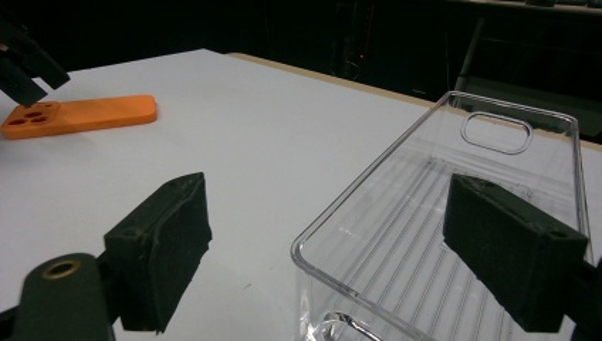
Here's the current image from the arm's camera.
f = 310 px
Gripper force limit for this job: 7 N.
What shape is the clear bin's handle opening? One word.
Oval

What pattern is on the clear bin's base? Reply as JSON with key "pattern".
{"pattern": "parallel ridges"}

How much depth separates the tray at pixel [396, 235] from the orange case at pixel [85, 112]?
132 millimetres

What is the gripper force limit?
The gripper force limit is 7 N.

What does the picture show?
Dark gripper fingers are above a white table holding a clear plastic bin and a flat orange object with round holes at one end.

